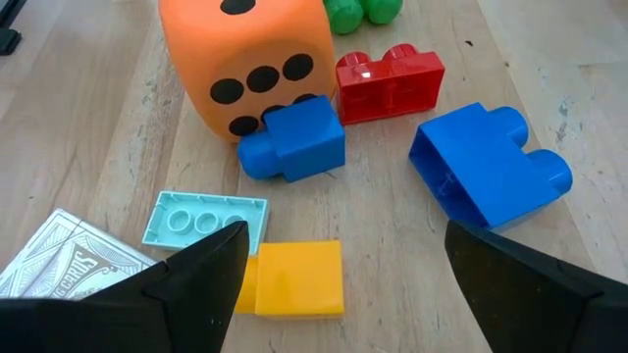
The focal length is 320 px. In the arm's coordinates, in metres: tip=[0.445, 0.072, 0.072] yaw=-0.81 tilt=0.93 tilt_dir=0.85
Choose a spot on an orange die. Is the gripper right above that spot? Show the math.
Orange die: at (251, 45)
Going straight down, the gripper lands at: (350, 280)
Offset right in the picture ≈ -0.038 m
Offset up in the picture ≈ 0.085 m
Picture right, in the arm's axes = (cos(yaw), sin(yaw)) = (cos(-0.81), sin(-0.81)) = (0.689, -0.724)
Picture up, in the arm's axes = (-sin(yaw), cos(yaw)) = (0.724, 0.689)
Move = offset right × picture right + offset up × picture up = -0.038 × (0.689, -0.724) + 0.085 × (0.724, 0.689) = (0.035, 0.086) m
Goal = tip + move = (0.445, 0.072) + (0.035, 0.086) = (0.480, 0.158) m
Length of the move = √(0.035² + 0.086²) = 0.093 m
Lined up (within 0.02 m)? 0.093 ≥ 0.02, so no
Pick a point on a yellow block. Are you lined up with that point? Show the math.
Yellow block: at (292, 276)
Going straight down, the gripper lands at: (350, 280)
Offset right in the picture ≈ -0.025 m
Offset up in the picture ≈ -0.006 m
Picture right, in the arm's axes = (cos(yaw), sin(yaw)) = (cos(-0.81), sin(-0.81)) = (0.689, -0.724)
Picture up, in the arm's axes = (-sin(yaw), cos(yaw)) = (0.724, 0.689)
Move = offset right × picture right + offset up × picture up = -0.025 × (0.689, -0.724) + (-0.006) × (0.724, 0.689) = (-0.022, 0.014) m
Goal = tip + move = (0.445, 0.072) + (-0.022, 0.014) = (0.423, 0.086) m
Length of the move = √((-0.022)² + 0.014²) = 0.026 m
Lined up (within 0.02 m)? 0.026 ≥ 0.02, so no
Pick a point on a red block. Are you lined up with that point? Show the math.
Red block: at (389, 86)
Going straight down, the gripper lands at: (350, 280)
Offset right in the picture ≈ 0.029 m
Offset up in the picture ≈ 0.105 m
Picture right, in the arm's axes = (cos(yaw), sin(yaw)) = (cos(-0.81), sin(-0.81)) = (0.689, -0.724)
Picture up, in the arm's axes = (-sin(yaw), cos(yaw)) = (0.724, 0.689)
Move = offset right × picture right + offset up × picture up = 0.029 × (0.689, -0.724) + 0.105 × (0.724, 0.689) = (0.096, 0.051) m
Goal = tip + move = (0.445, 0.072) + (0.096, 0.051) = (0.541, 0.123) m
Length of the move = √(0.096² + 0.051²) = 0.109 m
Lined up (within 0.02 m)? 0.109 ≥ 0.02, so no
